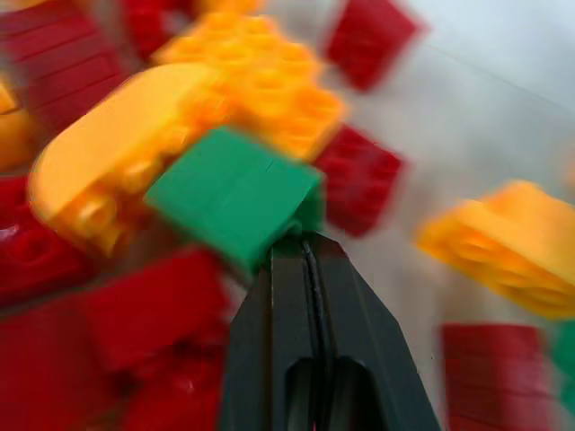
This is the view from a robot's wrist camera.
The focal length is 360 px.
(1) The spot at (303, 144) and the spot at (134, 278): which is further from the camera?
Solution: spot at (303, 144)
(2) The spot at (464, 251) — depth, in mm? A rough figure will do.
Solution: 118
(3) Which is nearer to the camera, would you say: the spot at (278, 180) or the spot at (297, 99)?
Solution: spot at (278, 180)
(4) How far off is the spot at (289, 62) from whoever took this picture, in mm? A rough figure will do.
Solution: 125
